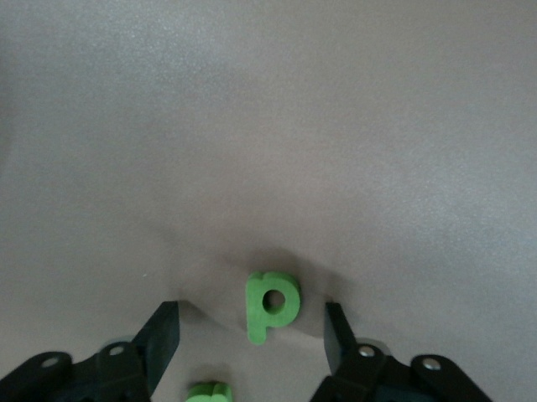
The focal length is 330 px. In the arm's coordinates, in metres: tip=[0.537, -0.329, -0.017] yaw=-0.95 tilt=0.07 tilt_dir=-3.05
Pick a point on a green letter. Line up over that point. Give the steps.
Green letter: at (262, 316)
Where the gripper would land: (250, 327)
Offset right in the picture ≈ 0.007 m
Offset up in the picture ≈ 0.015 m
Picture right, in the arm's axes = (cos(yaw), sin(yaw)) = (cos(-0.95), sin(-0.95)) = (0.582, -0.813)
Picture up, in the arm's axes = (-sin(yaw), cos(yaw)) = (0.813, 0.582)
Move = offset right * picture right + offset up * picture up = 0.007 * (0.582, -0.813) + 0.015 * (0.813, 0.582) = (0.016, 0.003) m
Target = tip + move = (0.537, -0.329) + (0.016, 0.003) = (0.553, -0.326) m
Distance to move = sqrt(0.016^2 + 0.003^2) = 0.016 m
Lined up already (within 0.02 m)? 0.016 < 0.02, so yes
